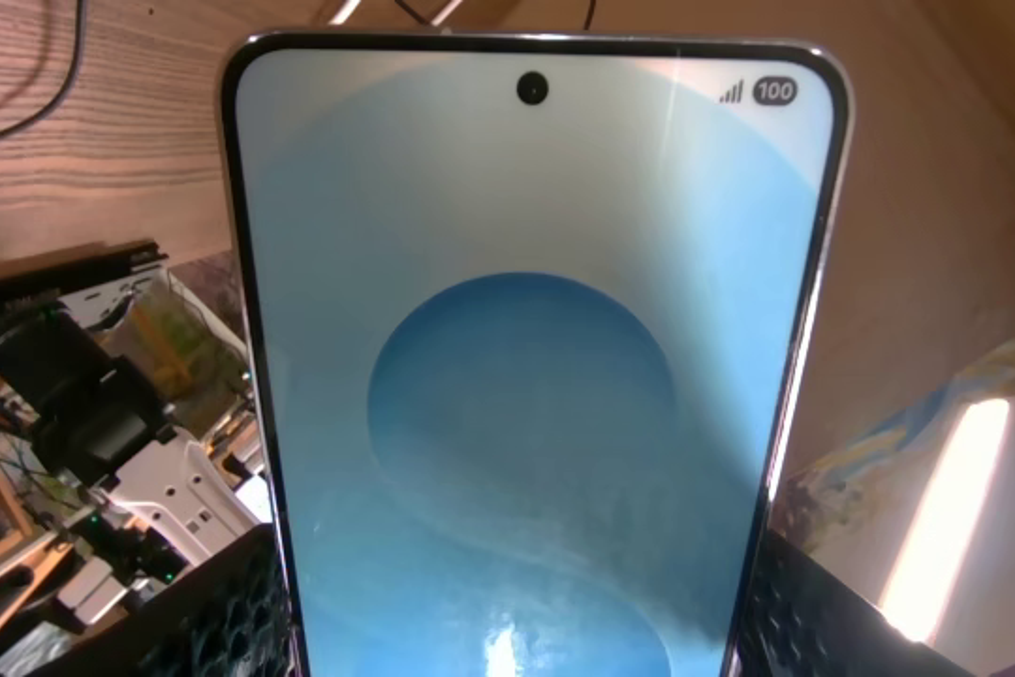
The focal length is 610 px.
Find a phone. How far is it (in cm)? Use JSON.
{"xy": [534, 204], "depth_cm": 7.2}
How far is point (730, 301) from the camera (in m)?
0.07
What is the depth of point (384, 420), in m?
0.08
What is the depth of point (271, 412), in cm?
8.2
